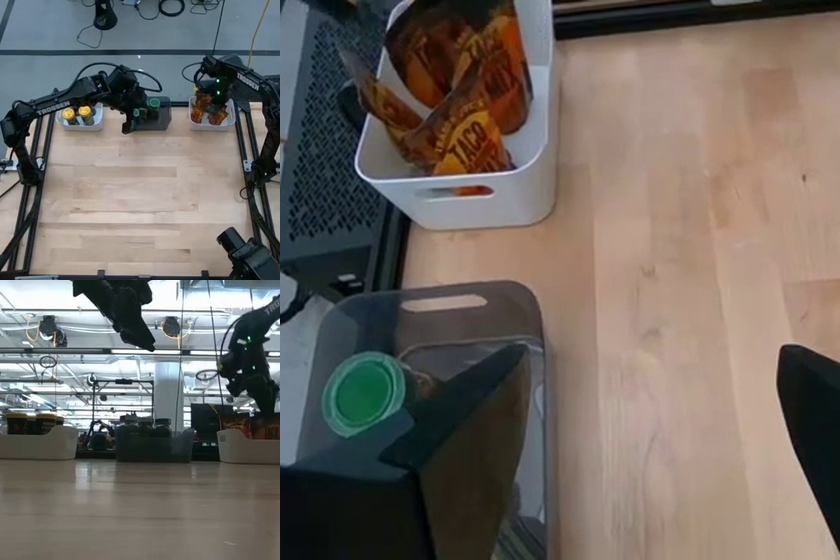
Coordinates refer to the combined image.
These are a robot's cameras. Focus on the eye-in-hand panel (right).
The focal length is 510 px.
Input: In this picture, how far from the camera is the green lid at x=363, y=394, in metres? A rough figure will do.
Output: ~0.27 metres.
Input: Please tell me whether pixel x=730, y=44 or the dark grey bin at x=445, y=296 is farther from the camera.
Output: Pixel x=730, y=44.
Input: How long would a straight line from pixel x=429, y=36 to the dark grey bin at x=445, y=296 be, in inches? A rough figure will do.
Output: ~8 inches.
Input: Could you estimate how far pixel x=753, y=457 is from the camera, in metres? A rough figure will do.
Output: ~0.32 metres.
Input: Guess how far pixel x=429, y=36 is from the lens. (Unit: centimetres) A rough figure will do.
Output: ~38 centimetres.
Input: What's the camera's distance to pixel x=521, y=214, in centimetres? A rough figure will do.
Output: ~40 centimetres.
